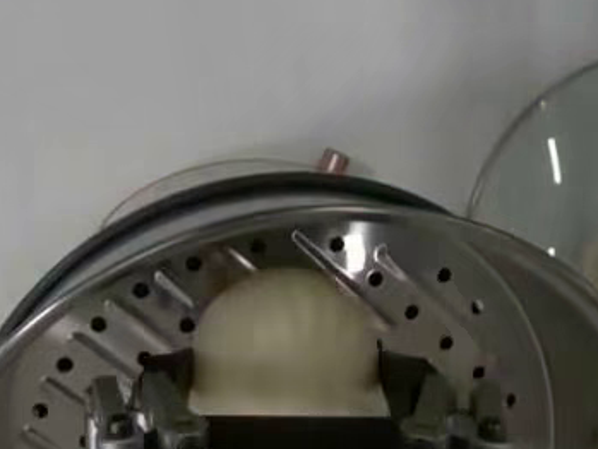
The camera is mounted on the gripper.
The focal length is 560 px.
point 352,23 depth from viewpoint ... 0.383 m
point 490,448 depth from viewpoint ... 0.152 m
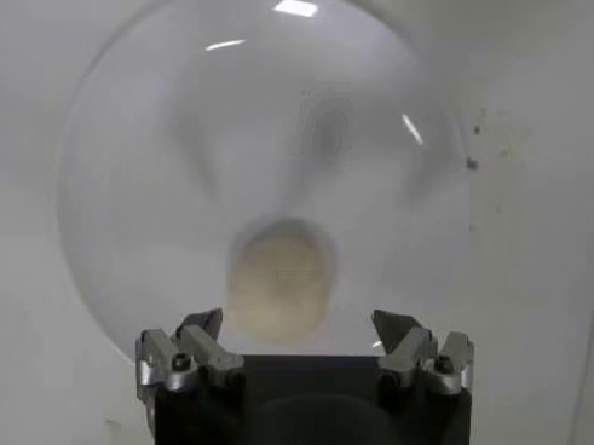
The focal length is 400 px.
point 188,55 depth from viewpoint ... 0.295 m
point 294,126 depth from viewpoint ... 0.321 m
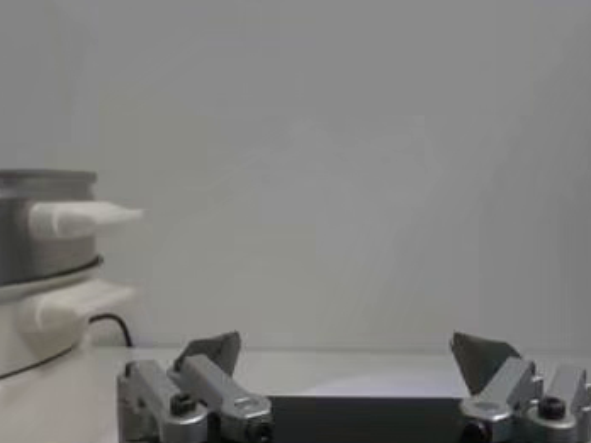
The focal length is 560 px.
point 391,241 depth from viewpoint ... 0.691 m
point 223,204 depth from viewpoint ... 0.715 m
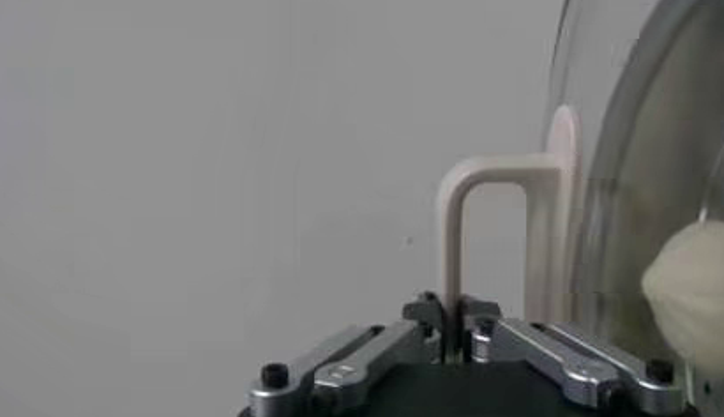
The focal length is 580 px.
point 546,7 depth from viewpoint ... 0.505 m
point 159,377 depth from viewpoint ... 0.574 m
